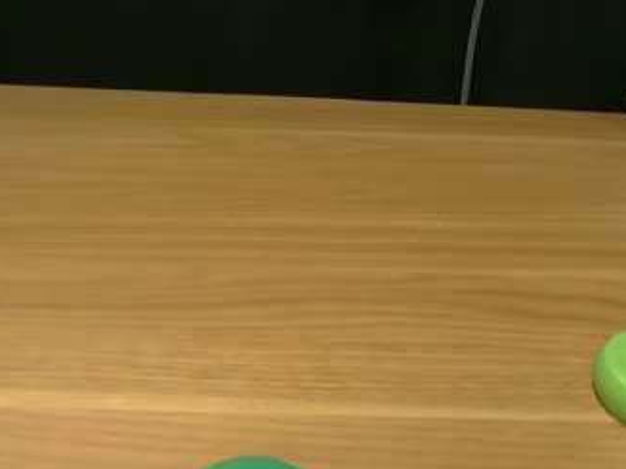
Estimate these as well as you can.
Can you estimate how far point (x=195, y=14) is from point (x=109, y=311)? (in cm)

40.3 cm

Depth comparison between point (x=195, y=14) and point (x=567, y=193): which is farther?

point (x=195, y=14)

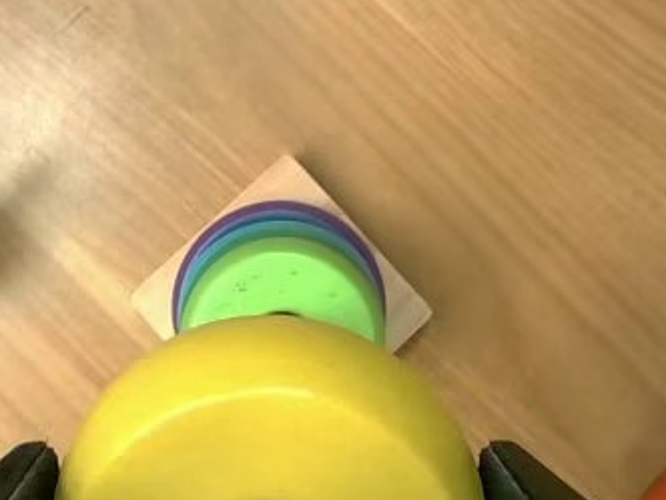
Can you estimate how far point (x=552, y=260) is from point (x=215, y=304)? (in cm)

18.1 cm

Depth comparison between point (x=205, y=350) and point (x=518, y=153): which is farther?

point (x=518, y=153)

